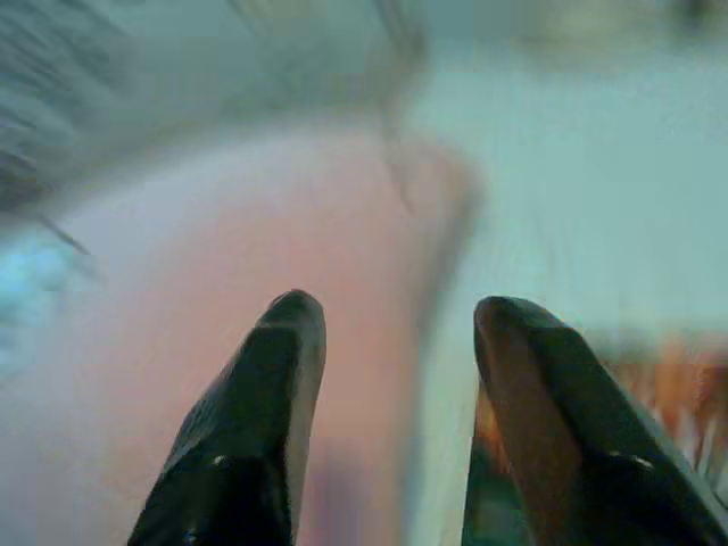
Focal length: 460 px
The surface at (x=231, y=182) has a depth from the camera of 25.8 centimetres.
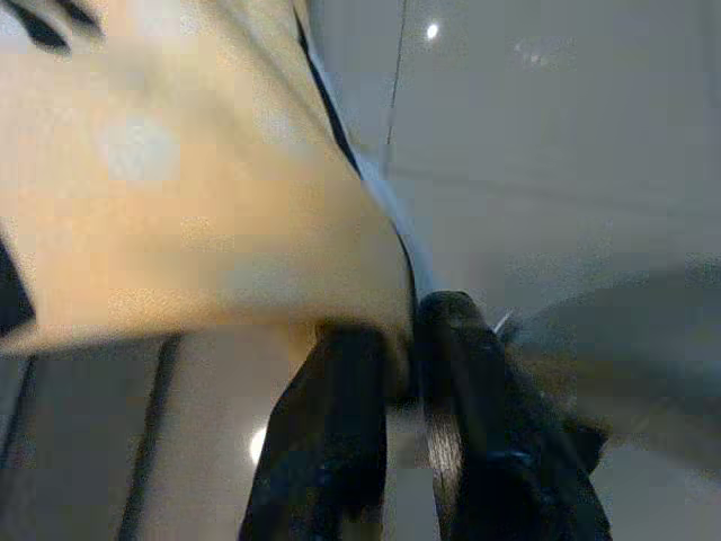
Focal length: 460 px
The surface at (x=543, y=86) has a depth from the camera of 85.2 centimetres.
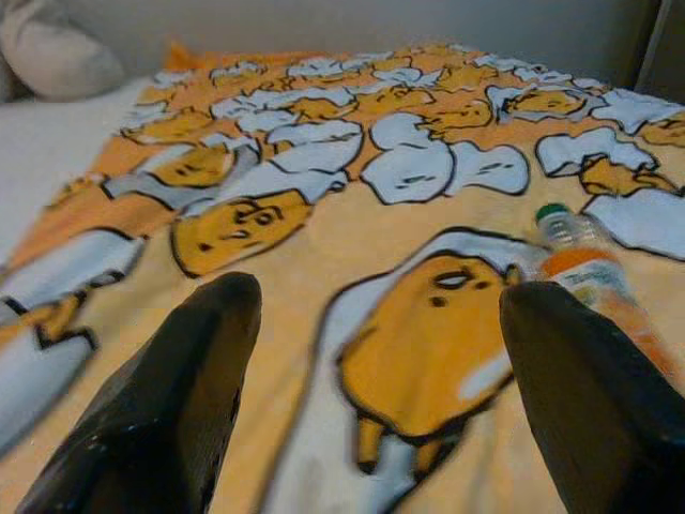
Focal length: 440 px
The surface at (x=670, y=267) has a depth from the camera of 30.9 centimetres.
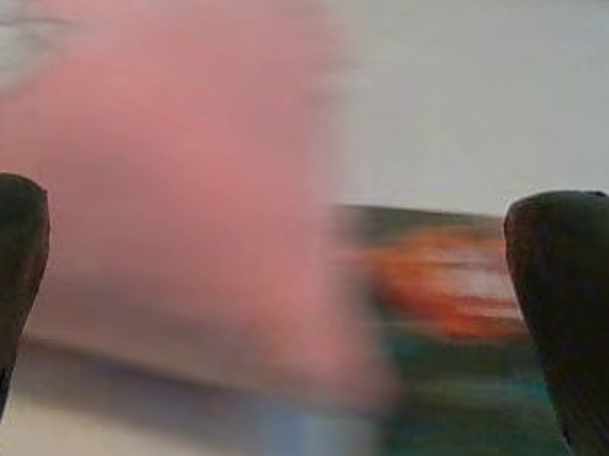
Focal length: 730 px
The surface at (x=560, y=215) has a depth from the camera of 9.5 centimetres.
